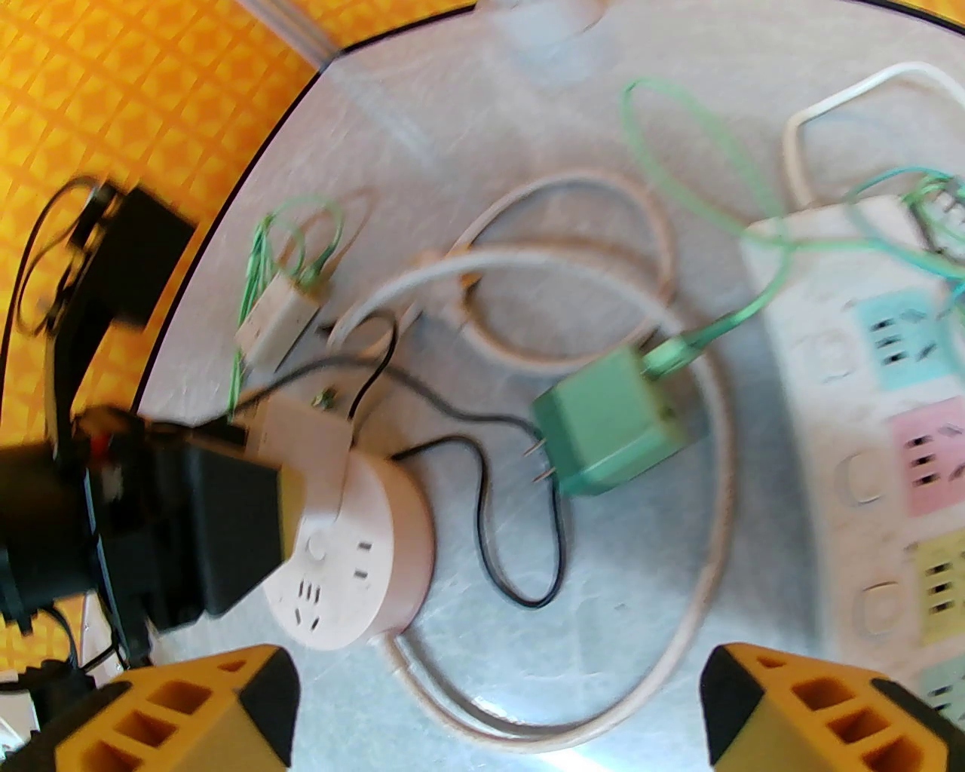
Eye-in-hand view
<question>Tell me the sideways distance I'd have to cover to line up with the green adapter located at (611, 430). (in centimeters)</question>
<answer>right: 4.1 cm</answer>
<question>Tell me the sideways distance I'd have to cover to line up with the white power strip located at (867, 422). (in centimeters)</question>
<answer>right: 12.0 cm</answer>
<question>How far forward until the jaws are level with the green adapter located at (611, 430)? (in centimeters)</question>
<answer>9.2 cm</answer>
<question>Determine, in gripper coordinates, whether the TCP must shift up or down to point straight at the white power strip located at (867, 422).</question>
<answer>up</answer>
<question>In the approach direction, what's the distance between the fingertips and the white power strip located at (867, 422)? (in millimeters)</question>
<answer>52 mm</answer>
